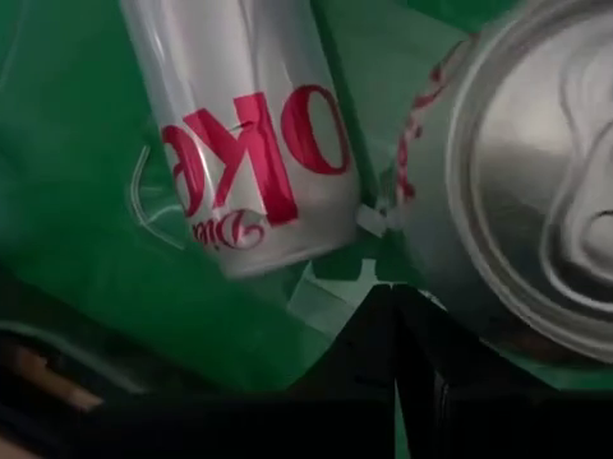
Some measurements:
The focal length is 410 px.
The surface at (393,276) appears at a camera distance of 19.5 cm.
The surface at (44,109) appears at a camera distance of 22.9 cm.
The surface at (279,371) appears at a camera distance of 21.5 cm.
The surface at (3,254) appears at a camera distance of 24.5 cm.
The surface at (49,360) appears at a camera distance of 22.3 cm.
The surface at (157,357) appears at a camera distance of 22.8 cm.
